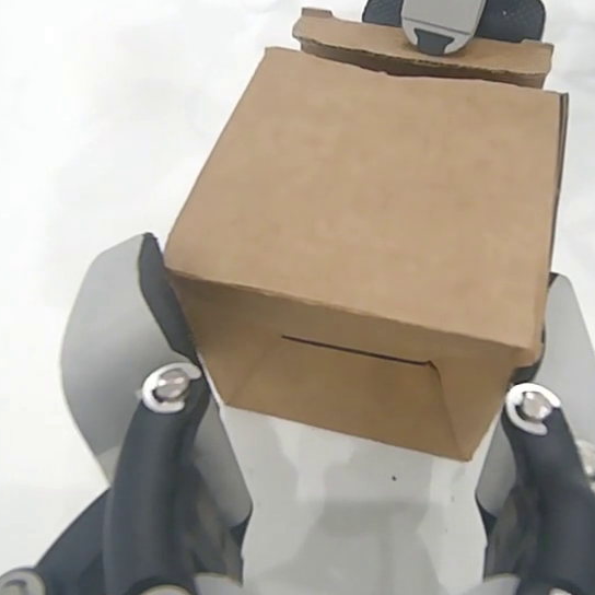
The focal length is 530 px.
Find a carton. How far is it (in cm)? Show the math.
Location: (386, 187)
Endpoints: (175, 222), (548, 282)
Apparent size = √((548 − 175)² + (282 − 222)²) = 378 px
True size ≈ 7.8 cm
Depth = focal length × true size ÷ apparent size = 530 × 7.8 ÷ 378 = 10.9 cm
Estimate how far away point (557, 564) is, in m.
0.066
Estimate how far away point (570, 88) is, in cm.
26.7
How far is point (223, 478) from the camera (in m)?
0.092
